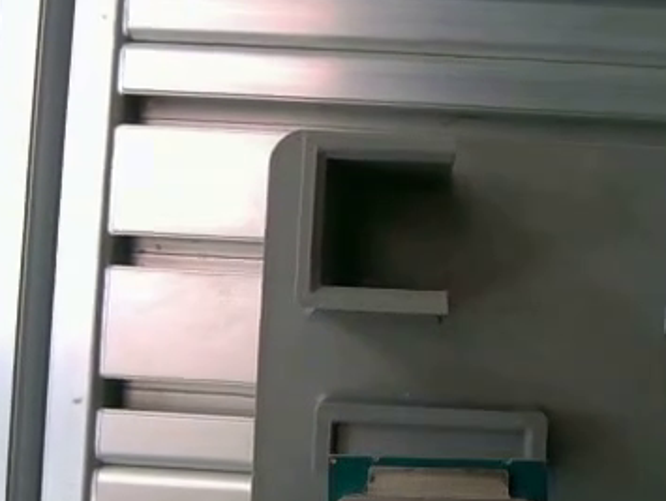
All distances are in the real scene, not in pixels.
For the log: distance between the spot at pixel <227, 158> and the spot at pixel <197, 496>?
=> Roughly 94 mm in a straight line.
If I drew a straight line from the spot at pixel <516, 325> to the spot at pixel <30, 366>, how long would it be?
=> Around 135 mm, point to point.
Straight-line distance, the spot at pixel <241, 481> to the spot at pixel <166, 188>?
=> About 84 mm.
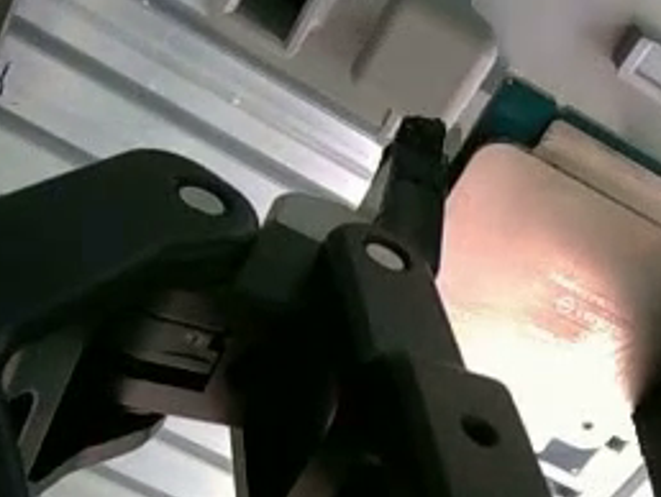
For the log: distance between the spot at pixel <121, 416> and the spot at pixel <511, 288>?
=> Roughly 59 mm in a straight line.
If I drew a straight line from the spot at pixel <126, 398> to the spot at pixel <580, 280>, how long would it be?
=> Around 65 mm, point to point.
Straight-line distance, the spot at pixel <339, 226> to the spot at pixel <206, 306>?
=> About 17 mm.
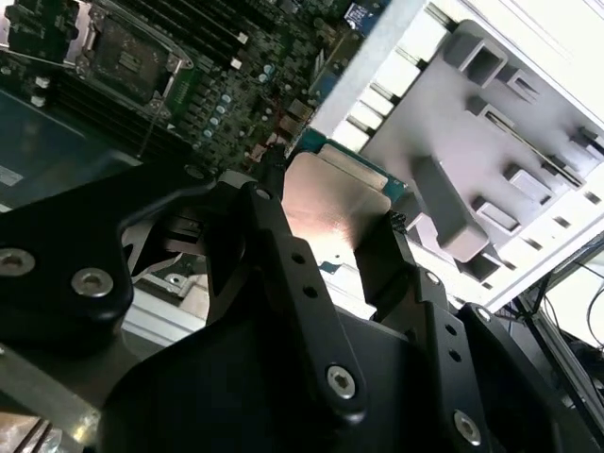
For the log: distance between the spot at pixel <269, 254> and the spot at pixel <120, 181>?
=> Roughly 39 mm in a straight line.
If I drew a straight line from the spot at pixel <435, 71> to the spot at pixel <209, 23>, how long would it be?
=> Around 212 mm, point to point.
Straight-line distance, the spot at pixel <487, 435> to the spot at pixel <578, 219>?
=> About 476 mm.
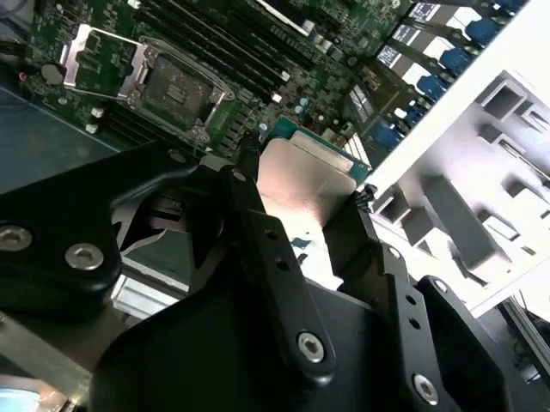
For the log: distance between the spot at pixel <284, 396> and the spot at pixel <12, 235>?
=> Roughly 56 mm in a straight line.
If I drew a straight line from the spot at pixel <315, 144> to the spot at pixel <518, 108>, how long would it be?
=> Around 312 mm, point to point.
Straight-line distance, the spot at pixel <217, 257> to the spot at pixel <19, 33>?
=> About 385 mm.
